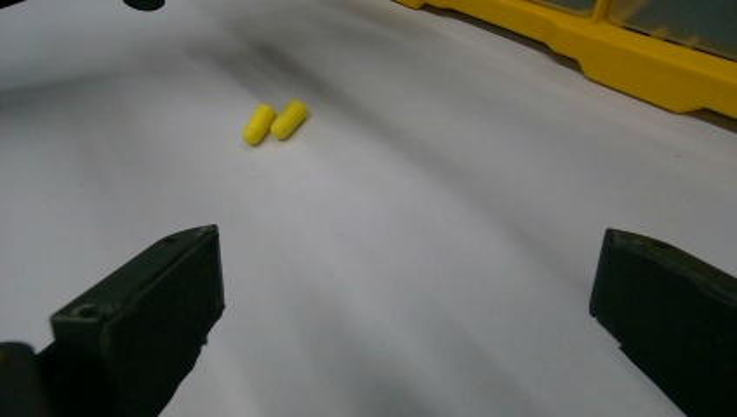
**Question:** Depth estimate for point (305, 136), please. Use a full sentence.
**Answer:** The z-distance from the camera to point (305, 136) is 8.5 inches.

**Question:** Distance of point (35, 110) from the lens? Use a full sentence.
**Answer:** Seen from the camera, point (35, 110) lies at a depth of 10.7 inches.

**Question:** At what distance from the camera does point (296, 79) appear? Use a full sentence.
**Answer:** The camera is separated from point (296, 79) by 10.0 inches.

